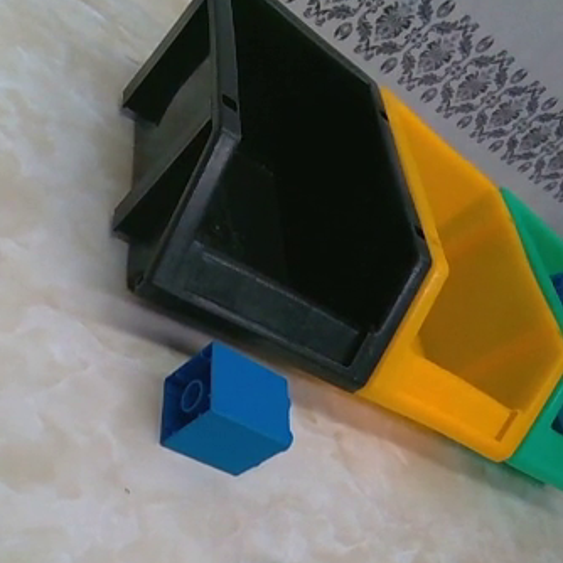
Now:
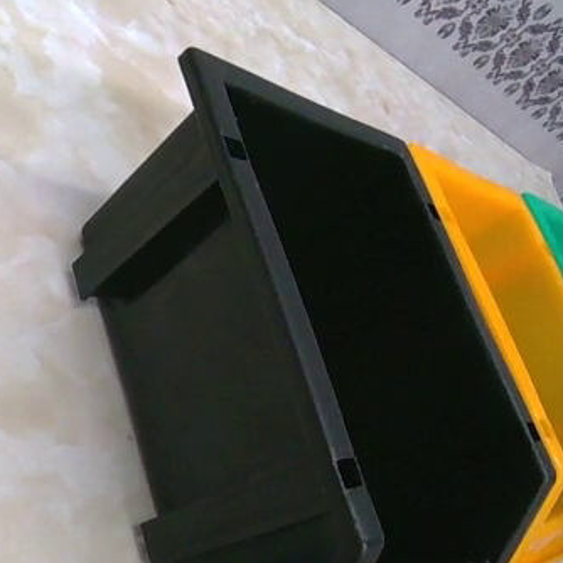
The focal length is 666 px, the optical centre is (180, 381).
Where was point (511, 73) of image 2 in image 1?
[494, 131]
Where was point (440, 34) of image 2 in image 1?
[423, 98]
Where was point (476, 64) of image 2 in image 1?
[459, 125]
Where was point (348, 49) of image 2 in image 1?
hidden
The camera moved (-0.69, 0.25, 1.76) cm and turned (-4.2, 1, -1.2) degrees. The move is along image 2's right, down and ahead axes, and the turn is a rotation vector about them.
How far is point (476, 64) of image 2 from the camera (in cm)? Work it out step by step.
Match in image 1: (459, 125)
Lens distortion: small
With the camera's turn undone = (459, 125) rotated by (4.2, -1, 1.2) degrees = (460, 75)
Shift in x = 460 - 476 = -16 px
Pixels from centre = 460 - 180 = 280 px
Depth = (focal length × move right - pixels from centre × move ahead) / shift = (666 × (-0.69) - 280 × 1.76) / (-16) = (-459.54 - 492.8) / (-16) = -952.34 / (-16) = 59.5 cm
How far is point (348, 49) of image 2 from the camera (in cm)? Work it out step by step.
Match in image 1: hidden, so can't triangulate
Estimated depth ≈ 49.9 cm
